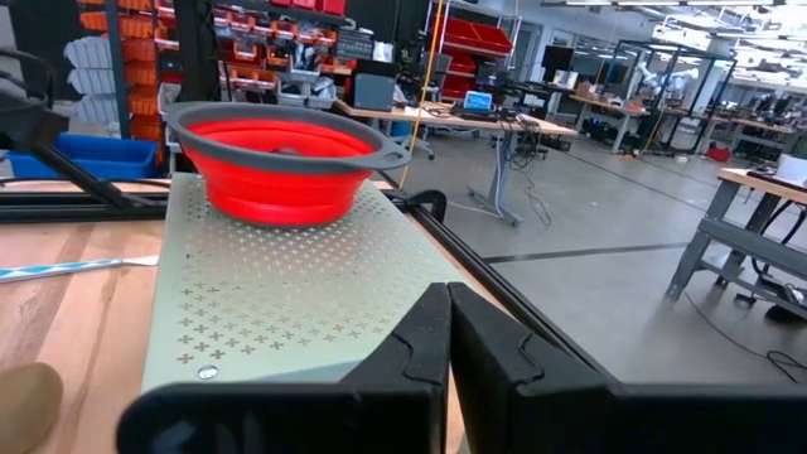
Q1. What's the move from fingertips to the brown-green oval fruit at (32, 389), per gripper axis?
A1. left by 11.7 inches, down by 6.6 inches, forward by 5.7 inches

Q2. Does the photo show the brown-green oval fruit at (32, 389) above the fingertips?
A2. no

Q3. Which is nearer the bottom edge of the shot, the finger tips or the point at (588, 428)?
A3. the point at (588, 428)

